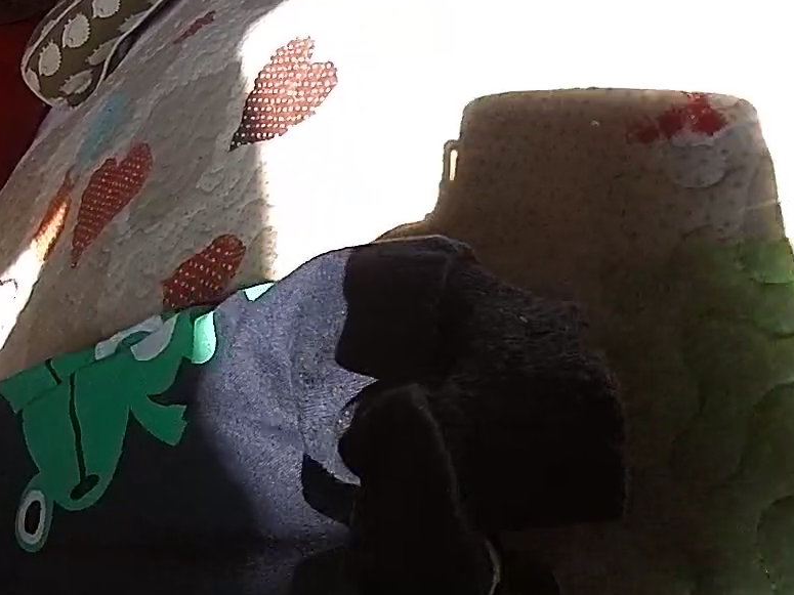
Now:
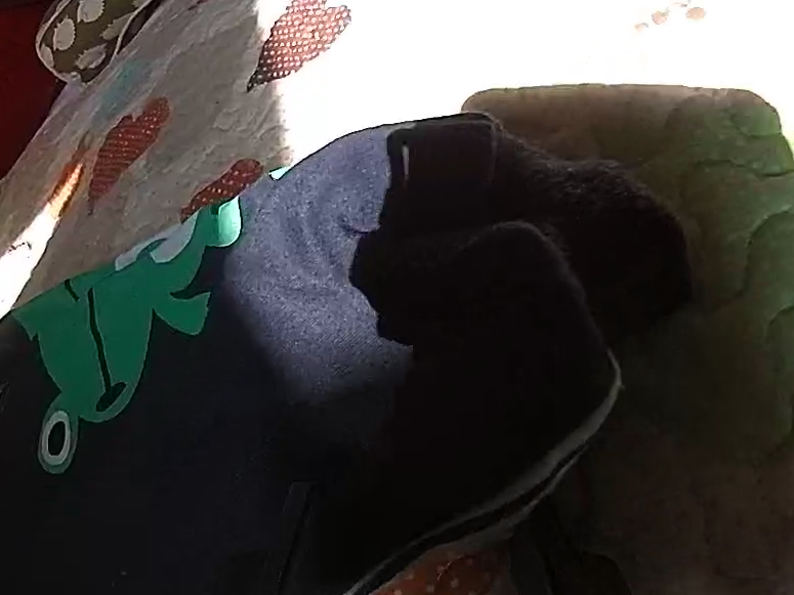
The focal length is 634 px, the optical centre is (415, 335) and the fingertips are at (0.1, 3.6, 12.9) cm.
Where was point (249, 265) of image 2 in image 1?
[221, 401]
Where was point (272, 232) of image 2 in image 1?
[245, 364]
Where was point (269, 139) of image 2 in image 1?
[252, 215]
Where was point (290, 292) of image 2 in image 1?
[266, 429]
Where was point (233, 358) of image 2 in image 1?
[204, 479]
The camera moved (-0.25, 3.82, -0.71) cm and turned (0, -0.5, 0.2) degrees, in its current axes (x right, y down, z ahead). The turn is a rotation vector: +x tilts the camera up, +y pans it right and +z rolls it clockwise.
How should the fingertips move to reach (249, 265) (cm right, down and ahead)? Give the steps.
Match in image 1: (221, 401)
Lens distortion: small
Corrected for the turn = (221, 401) rotated by (0, 0.5, -0.2) degrees = (227, 401)
Shift in y = 401 - 265 = 136 px
Pixels from centre = 401 - 335 = 66 px
Depth = (focal length · move down - pixels from centre · move ahead) / shift = (634 · 3.82 - 66 · (-0.71)) / 136 = (2421.88 - (-46.86)) / 136 = 2468.74 / 136 = 18.2 cm
Right of the camera ≈ -4.9 cm
Down from the camera ≈ -2.1 cm
From the fingertips = (right, down, depth) - fingertips = (-4.9, -2.1, 18.2) - (0.1, 3.6, 12.9) = (-5.0, -5.7, 5.3) cm
Is that point where the fingertips would close? no
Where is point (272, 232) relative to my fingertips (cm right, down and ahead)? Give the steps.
Match in image 1: (245, 364)
Lens distortion: small
Corrected for the turn = (245, 364) rotated by (0, 0.5, -0.2) degrees = (251, 365)
Shift in y = 365 - 232 = 133 px
Pixels from centre = 365 - 335 = 30 px
Depth = (focal length · move down - pixels from centre · move ahead) / shift = (634 · 3.82 - 30 · (-0.71)) / 133 = (2421.88 - (-21.3)) / 133 = 2443.18 / 133 = 18.4 cm
Right of the camera ≈ -4.3 cm
Down from the camera ≈ -3.0 cm
From the fingertips = (right, down, depth) - fingertips = (-4.3, -3.0, 18.4) - (0.1, 3.6, 12.9) = (-4.4, -6.6, 5.5) cm
Is that point where the fingertips would close? no
